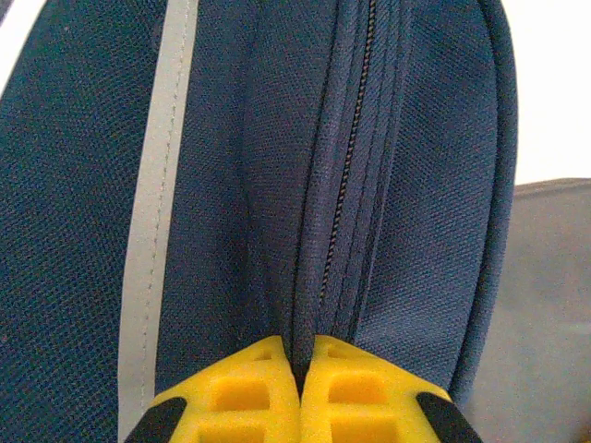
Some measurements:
the depth at the zip near x=343, y=184? Round it. 0.08 metres.
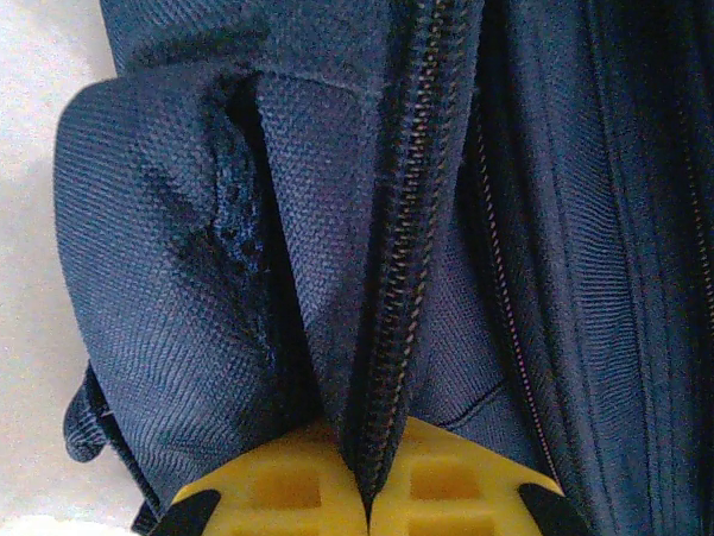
the depth at the zipper near x=404, y=276? Round it. 0.07 metres.
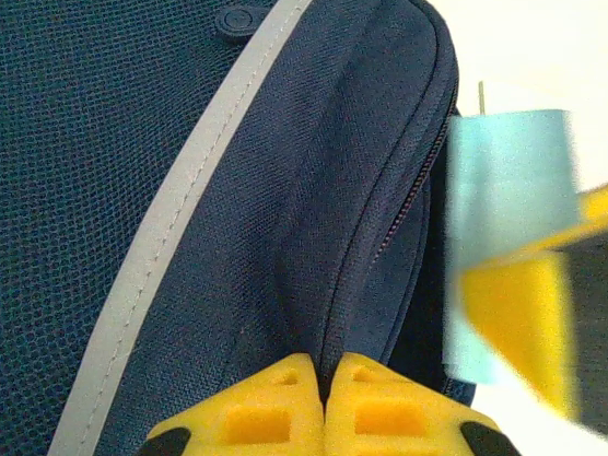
the depth at the round snap near x=236, y=22? Round it. 0.13 metres.
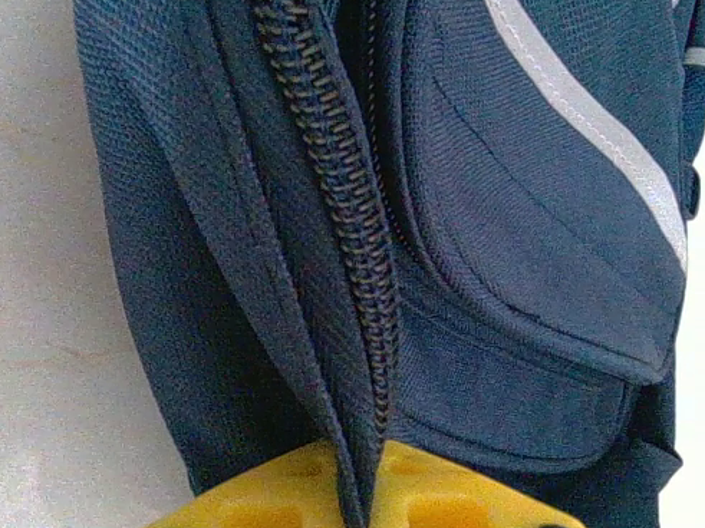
the depth at the spot at x=421, y=291? Round it. 0.13 metres.
